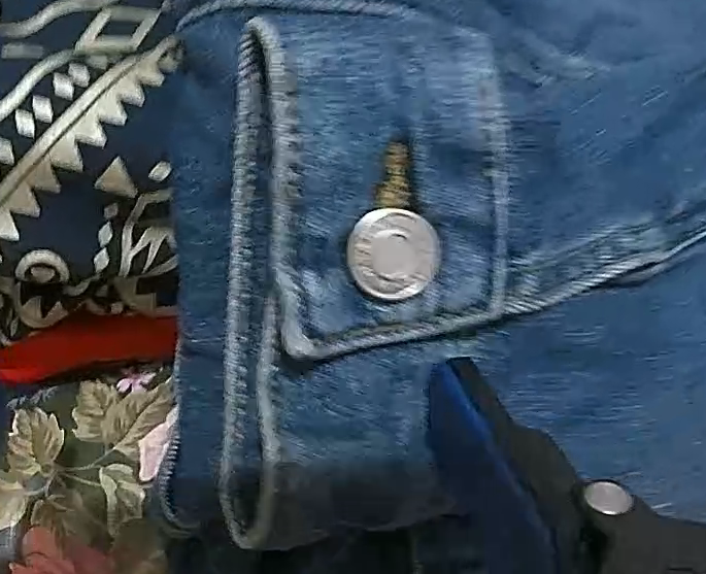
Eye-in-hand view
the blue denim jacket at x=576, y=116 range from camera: 5.5 inches
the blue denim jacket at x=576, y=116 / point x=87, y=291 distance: 5.1 inches
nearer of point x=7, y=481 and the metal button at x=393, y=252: The metal button at x=393, y=252
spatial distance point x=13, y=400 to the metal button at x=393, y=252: 5.6 inches
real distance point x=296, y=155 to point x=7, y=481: 5.3 inches
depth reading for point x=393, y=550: 5.0 inches
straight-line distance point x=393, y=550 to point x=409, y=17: 4.3 inches
